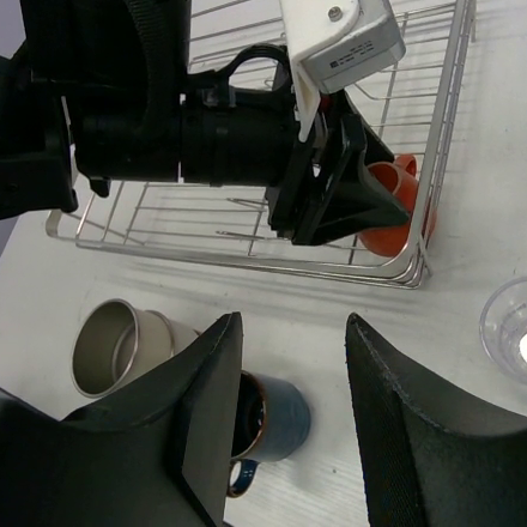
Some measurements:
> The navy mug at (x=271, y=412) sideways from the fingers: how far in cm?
1.5 centimeters left
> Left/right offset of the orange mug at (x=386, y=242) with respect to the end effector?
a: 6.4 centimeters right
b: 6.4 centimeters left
a
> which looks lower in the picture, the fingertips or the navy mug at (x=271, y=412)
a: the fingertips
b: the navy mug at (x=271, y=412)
b
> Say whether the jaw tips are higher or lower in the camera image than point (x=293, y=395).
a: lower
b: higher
b
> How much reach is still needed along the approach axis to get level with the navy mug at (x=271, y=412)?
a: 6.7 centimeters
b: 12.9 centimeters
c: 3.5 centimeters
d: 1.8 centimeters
c
